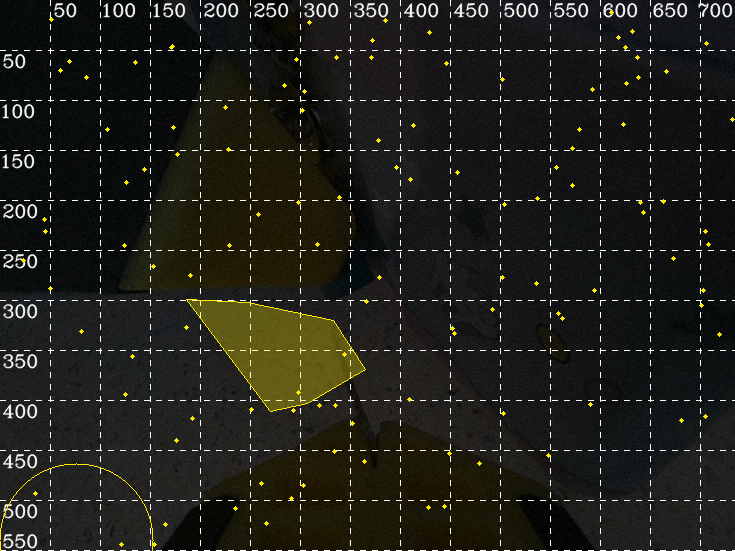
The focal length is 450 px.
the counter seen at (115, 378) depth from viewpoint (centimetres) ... 19.2
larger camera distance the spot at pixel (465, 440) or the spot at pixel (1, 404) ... spot at pixel (1, 404)
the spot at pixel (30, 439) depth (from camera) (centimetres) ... 19.3
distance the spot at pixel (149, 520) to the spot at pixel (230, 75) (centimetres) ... 15.4
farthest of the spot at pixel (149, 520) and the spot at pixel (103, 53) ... spot at pixel (149, 520)
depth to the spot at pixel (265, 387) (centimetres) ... 16.2
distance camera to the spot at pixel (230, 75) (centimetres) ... 6.3
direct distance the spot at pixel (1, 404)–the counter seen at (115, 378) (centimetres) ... 6.9
